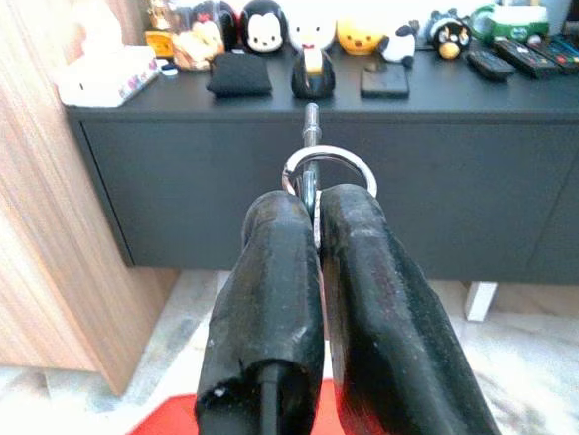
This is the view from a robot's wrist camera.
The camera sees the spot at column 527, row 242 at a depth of 27.9in.
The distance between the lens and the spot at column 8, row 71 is 21.0in.
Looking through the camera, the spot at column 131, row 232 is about 31.0in away.
